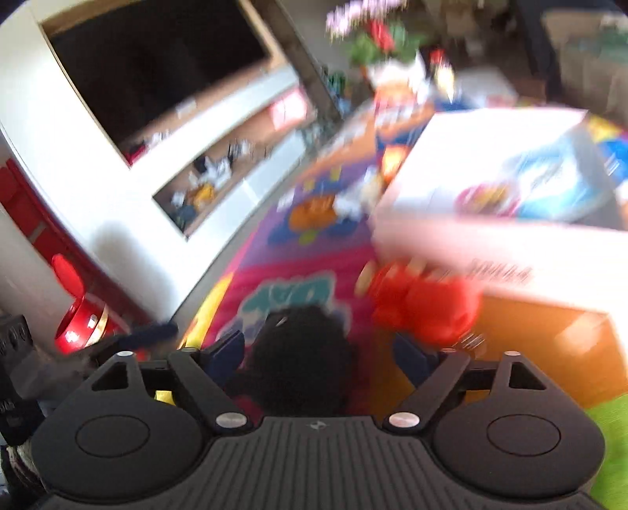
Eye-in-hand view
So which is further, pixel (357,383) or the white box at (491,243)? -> Pixel (357,383)
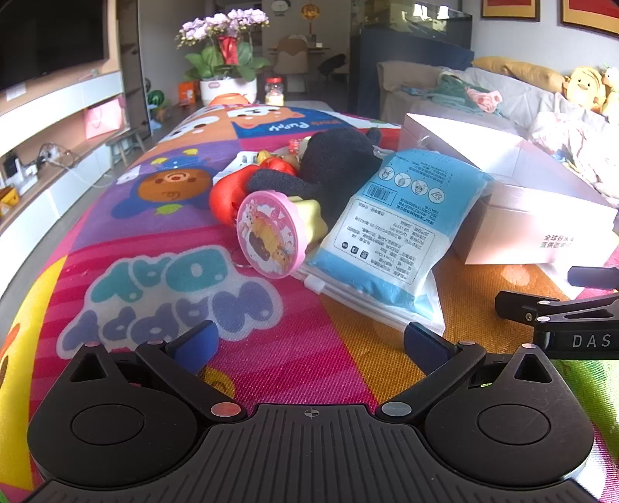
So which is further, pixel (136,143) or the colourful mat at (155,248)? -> Pixel (136,143)
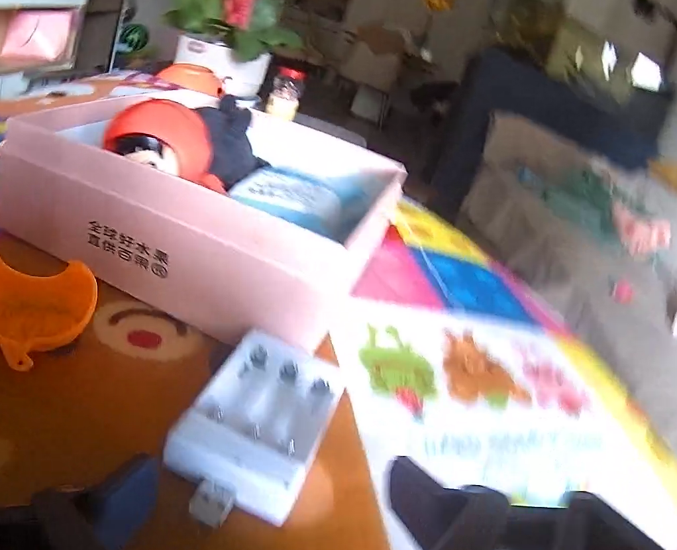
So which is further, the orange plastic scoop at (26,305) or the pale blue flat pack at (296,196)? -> The pale blue flat pack
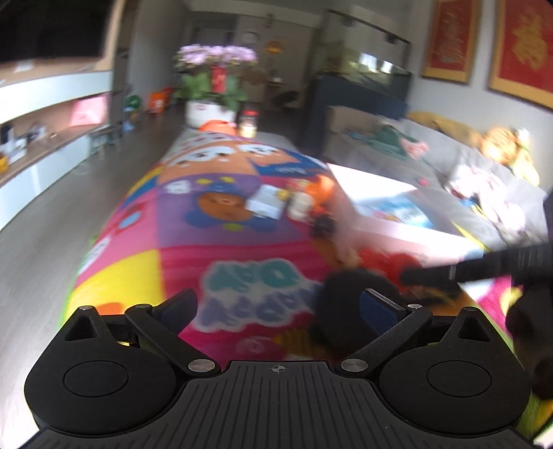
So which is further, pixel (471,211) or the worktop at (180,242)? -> Pixel (471,211)
